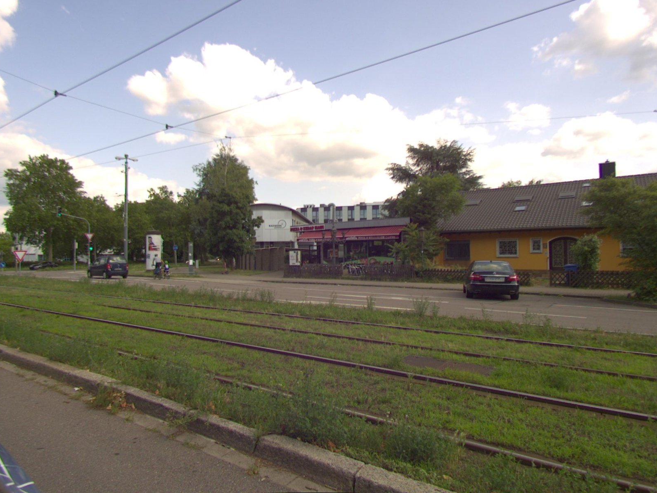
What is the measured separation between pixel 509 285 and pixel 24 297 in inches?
751

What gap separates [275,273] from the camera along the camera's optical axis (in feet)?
121

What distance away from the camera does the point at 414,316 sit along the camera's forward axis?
9653mm

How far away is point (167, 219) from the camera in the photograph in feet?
205

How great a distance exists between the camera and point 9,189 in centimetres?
6292

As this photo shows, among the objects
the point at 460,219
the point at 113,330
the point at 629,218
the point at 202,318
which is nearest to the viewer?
the point at 113,330

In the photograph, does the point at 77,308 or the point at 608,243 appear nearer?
the point at 77,308

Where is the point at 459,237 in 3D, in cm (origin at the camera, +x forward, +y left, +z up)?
(3109, -987, 67)

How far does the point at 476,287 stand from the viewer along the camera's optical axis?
1497 centimetres

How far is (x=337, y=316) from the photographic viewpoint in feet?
32.5

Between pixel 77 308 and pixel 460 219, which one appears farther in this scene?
pixel 460 219

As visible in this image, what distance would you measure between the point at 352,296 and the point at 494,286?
5343 mm

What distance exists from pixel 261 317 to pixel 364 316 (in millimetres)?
2663

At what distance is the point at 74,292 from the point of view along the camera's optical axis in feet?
58.4

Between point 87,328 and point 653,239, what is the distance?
56.6ft

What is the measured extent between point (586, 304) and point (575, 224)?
45.8ft

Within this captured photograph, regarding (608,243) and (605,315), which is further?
(608,243)

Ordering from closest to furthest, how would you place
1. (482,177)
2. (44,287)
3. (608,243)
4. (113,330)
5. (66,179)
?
(113,330) → (44,287) → (608,243) → (482,177) → (66,179)

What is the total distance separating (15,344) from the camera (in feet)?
20.7

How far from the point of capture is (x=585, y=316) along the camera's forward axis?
11.1m

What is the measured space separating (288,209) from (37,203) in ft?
129

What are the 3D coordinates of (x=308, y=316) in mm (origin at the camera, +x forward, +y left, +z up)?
(10019, 495, -1658)

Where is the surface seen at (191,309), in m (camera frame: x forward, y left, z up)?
(12.14, 4.09, -1.82)
